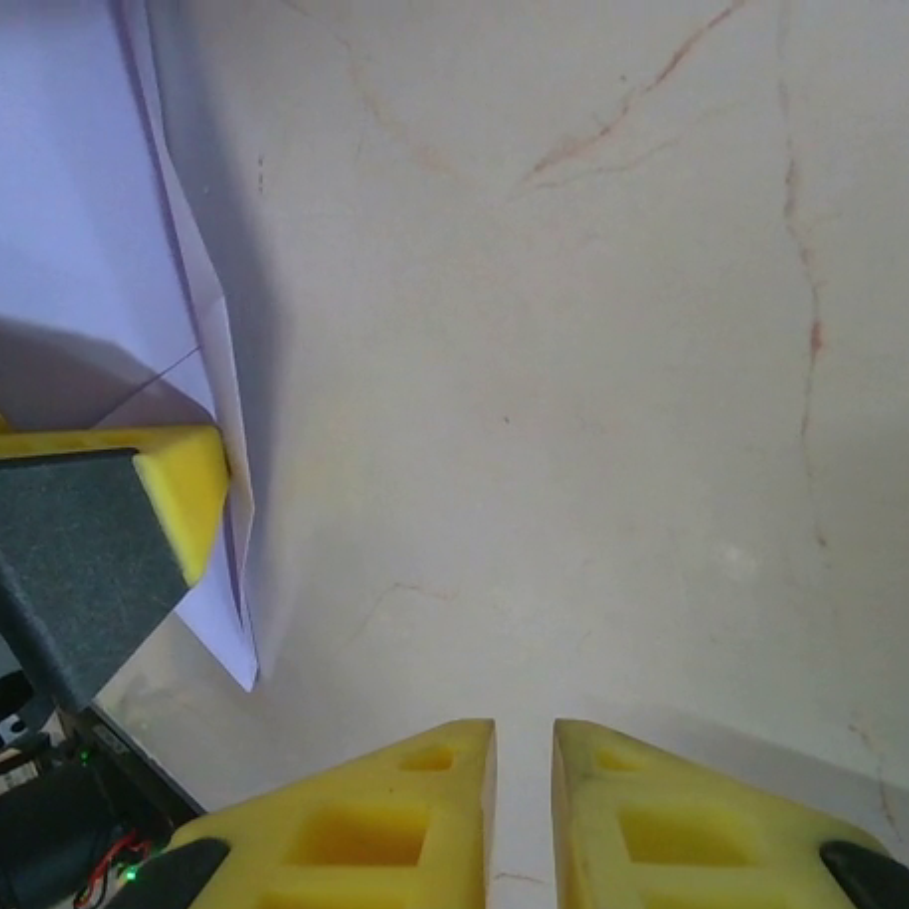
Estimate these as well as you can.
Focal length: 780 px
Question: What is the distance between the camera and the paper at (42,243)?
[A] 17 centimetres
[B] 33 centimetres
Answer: [A]

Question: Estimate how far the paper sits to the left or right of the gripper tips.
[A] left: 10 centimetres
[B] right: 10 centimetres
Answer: [A]

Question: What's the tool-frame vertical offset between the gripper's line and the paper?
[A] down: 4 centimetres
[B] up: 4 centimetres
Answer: [B]

